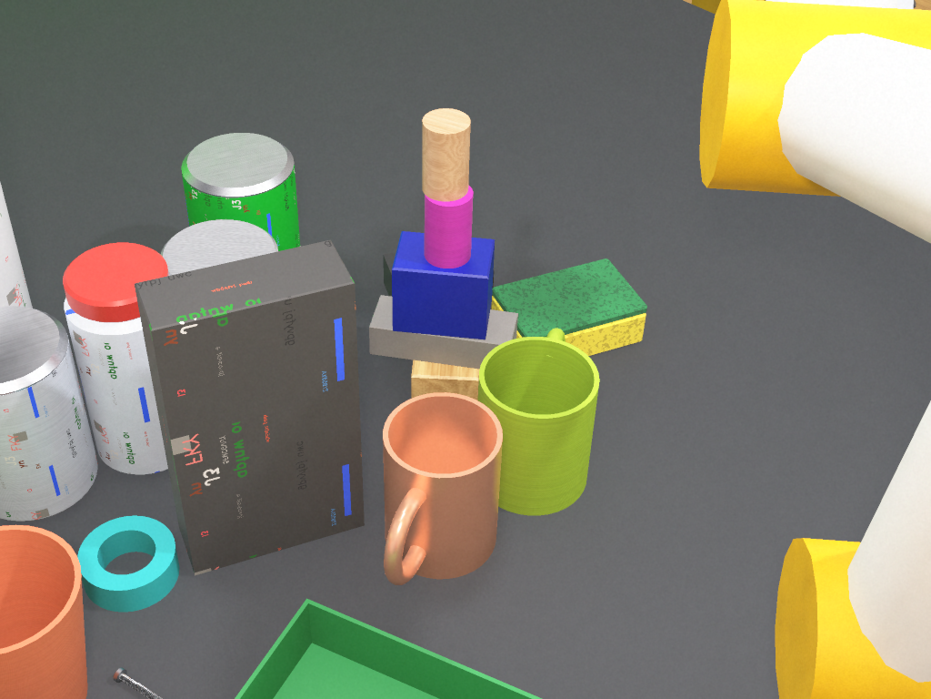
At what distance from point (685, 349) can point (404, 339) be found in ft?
0.661

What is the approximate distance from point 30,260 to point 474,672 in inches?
19.50

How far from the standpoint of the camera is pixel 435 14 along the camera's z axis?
1.250 metres

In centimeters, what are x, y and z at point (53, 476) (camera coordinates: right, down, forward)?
(-23.7, 7.3, 74.2)

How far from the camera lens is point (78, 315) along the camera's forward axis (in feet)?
2.345

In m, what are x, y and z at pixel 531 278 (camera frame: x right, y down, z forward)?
(0.046, -0.049, 0.894)

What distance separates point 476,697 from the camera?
65.8cm

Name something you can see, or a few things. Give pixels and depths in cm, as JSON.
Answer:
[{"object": "mug", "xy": [440, 501], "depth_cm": 69.4}]

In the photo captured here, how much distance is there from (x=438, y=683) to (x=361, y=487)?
0.128 metres

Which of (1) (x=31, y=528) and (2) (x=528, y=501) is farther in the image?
(2) (x=528, y=501)

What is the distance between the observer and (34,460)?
72.7 centimetres

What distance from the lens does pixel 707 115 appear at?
1.829 ft

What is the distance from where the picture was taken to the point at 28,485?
2.419 ft

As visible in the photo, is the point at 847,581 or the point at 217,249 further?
the point at 217,249

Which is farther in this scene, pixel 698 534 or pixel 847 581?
pixel 698 534

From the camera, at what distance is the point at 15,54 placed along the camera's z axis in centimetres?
117.1

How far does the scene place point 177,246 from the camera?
31.57 inches

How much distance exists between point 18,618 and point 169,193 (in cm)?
43.1
